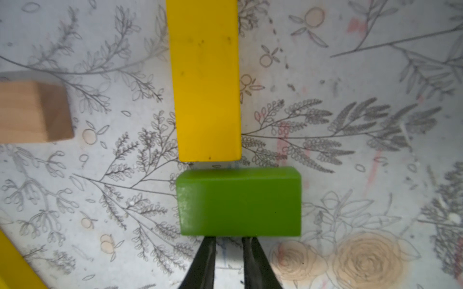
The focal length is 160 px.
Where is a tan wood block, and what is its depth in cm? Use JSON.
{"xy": [45, 127], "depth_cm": 8.3}
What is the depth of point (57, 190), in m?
0.104
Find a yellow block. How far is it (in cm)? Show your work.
Position in the image: (203, 21)
Opposite edges: (172, 81), (238, 79)
Size in pixels = √((238 - 172)² + (81 - 79)²) = 66 px
Real size ≈ 2.9 cm
Depth = focal length × real size / size in pixels = 160 × 2.9 / 66 = 7.0 cm
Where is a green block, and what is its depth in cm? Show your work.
Position in the image: (240, 202)
Opposite edges: (178, 202), (301, 201)
Size in pixels = √((301 - 178)² + (202 - 201)²) = 123 px
Real size ≈ 5.8 cm
Depth = focal length × real size / size in pixels = 160 × 5.8 / 123 = 7.5 cm
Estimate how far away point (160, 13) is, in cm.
8.2
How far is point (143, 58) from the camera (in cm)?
8.6
